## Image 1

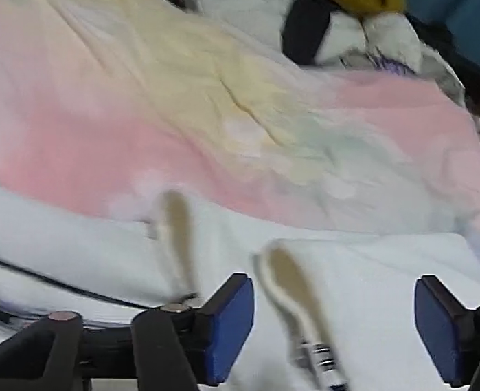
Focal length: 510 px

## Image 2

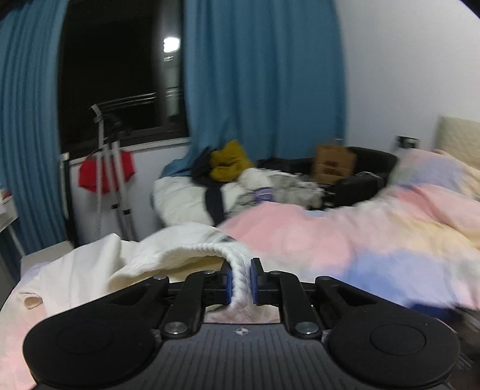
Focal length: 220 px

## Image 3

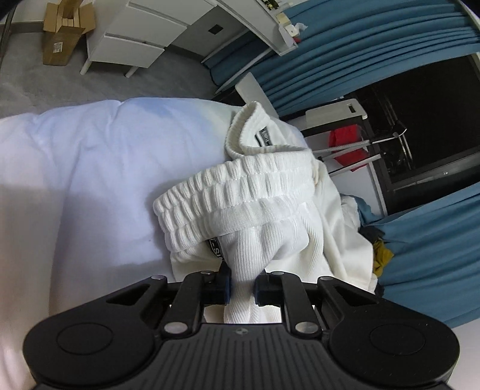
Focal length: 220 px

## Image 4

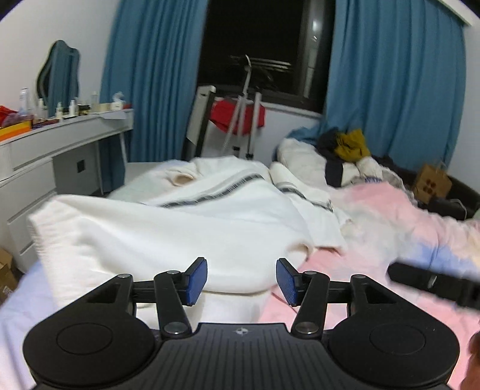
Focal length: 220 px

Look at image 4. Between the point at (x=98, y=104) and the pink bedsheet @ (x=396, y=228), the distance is 79 in.
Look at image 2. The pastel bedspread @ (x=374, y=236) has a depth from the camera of 23 in.
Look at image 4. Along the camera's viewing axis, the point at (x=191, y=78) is 60 in out.
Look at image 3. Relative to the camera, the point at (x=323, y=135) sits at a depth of 62 in.
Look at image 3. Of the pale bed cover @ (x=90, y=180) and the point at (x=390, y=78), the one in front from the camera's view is the pale bed cover @ (x=90, y=180).
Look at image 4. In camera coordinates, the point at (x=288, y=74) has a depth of 65 in.
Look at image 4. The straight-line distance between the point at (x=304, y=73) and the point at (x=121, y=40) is 66 in.
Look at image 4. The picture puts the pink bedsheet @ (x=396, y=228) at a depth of 21 in.
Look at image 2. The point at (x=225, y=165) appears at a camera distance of 52 in.
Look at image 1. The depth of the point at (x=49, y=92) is 15 in.
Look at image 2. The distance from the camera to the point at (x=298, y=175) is 71 in.
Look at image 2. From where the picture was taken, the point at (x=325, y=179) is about 69 in away.
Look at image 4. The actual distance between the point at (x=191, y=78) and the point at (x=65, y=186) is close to 53 in.
